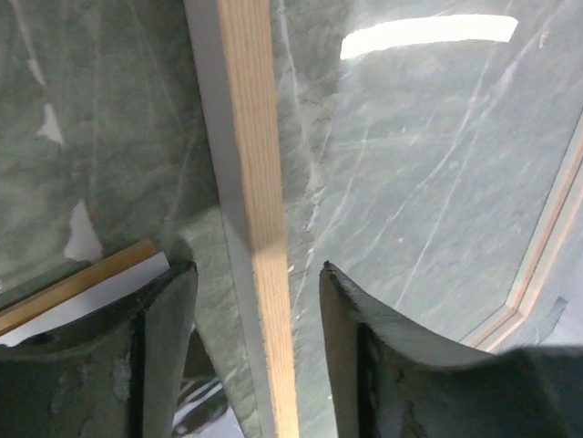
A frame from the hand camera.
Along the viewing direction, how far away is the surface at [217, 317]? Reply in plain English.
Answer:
The camera sees the surface at [217, 317] at a depth of 175mm.
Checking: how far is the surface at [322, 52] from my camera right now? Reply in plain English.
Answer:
The surface at [322, 52] has a depth from the camera of 143mm.
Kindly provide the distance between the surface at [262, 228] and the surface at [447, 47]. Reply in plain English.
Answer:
The straight-line distance between the surface at [262, 228] and the surface at [447, 47] is 125mm.
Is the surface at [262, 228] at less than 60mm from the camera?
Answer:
No
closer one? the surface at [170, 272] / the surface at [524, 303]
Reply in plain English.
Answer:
Between the surface at [524, 303] and the surface at [170, 272], the nearer to the camera turns out to be the surface at [170, 272].
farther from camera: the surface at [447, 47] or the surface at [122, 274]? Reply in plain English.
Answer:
Ranking the surface at [447, 47] and the surface at [122, 274] by depth, the farther comes out as the surface at [447, 47].
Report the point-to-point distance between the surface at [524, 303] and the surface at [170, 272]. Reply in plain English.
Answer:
The vector from the surface at [524, 303] to the surface at [170, 272] has a length of 462mm.
